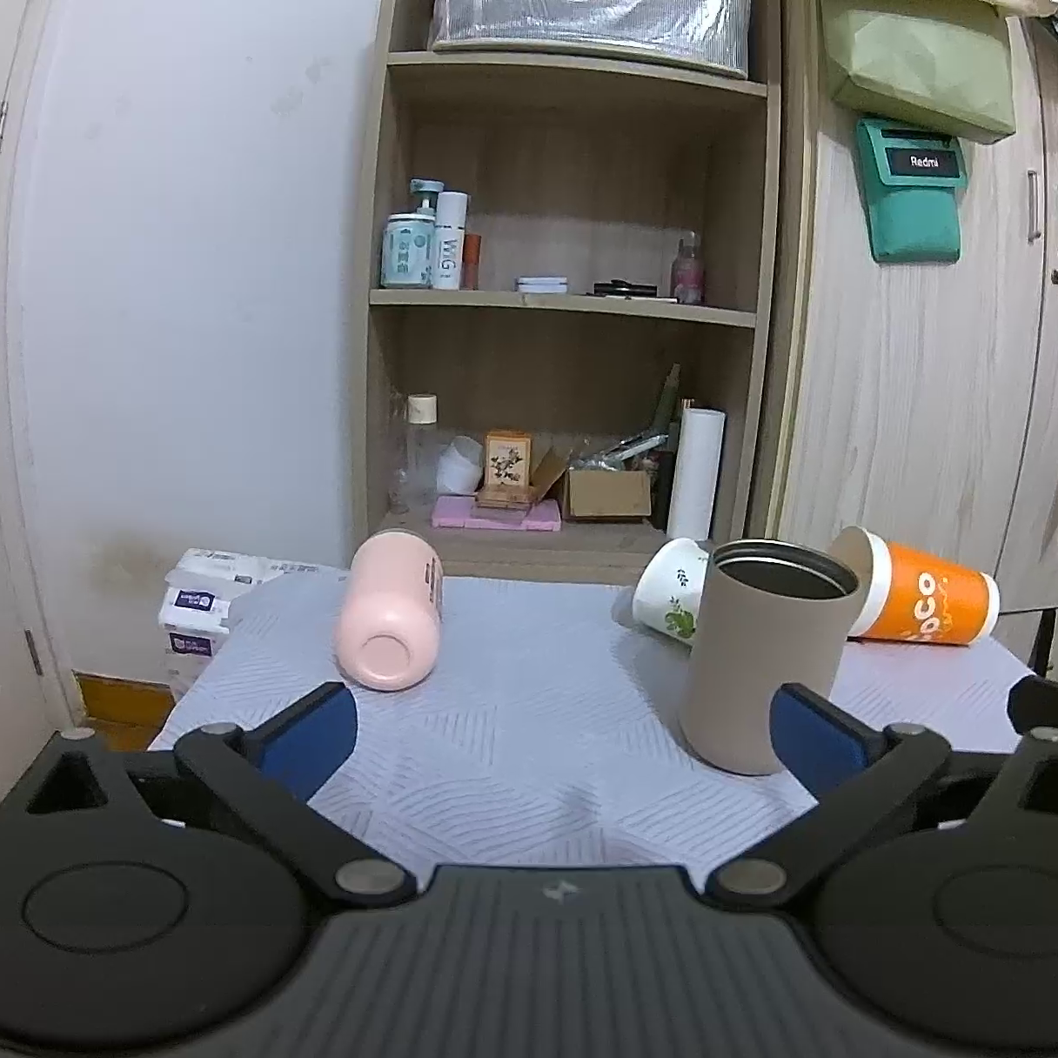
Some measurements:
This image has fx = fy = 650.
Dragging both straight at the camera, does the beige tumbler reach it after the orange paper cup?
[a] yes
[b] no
b
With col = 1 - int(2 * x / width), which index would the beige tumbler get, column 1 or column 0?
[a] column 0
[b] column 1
a
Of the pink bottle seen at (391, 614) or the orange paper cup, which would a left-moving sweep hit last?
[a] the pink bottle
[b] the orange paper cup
a
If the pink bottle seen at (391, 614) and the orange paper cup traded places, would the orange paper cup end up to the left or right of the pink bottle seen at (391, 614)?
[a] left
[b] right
a
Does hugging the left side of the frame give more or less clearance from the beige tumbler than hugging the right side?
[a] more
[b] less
a
